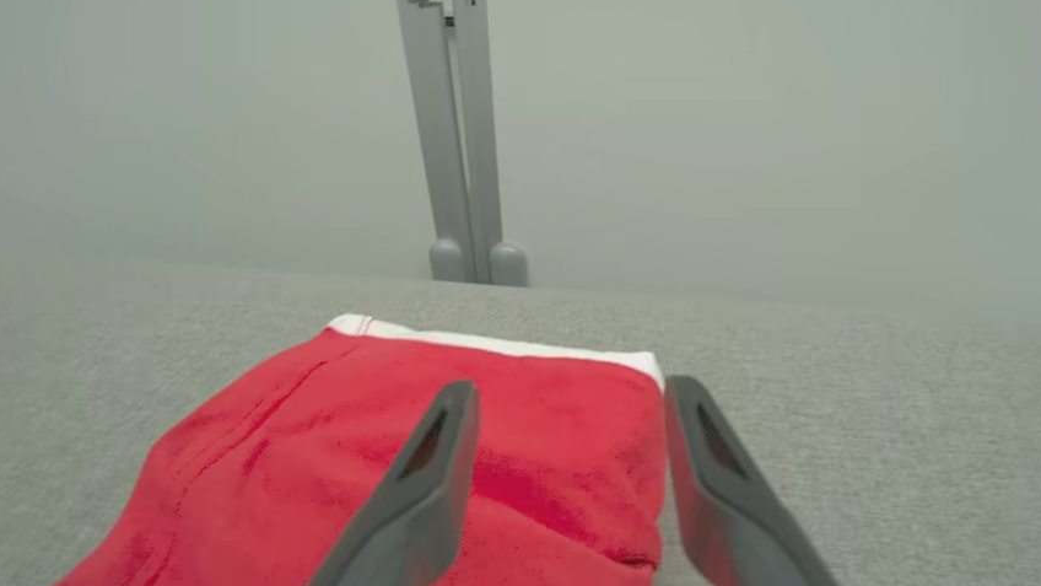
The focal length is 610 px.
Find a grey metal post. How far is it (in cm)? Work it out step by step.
Pixel: (441, 93)
Endpoints: (413, 102), (492, 92)
Size in pixels = sqrt((492 - 413)**2 + (102 - 92)**2) = 80 px
Actual size ~ 7.7 cm
Depth = focal length * actual size / size in pixels = 610 * 7.7 / 80 = 58.7 cm
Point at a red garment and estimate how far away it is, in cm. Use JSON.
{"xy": [276, 570], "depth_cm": 15.7}
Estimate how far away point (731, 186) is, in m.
0.568
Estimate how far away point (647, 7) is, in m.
0.489
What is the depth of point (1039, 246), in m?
0.548
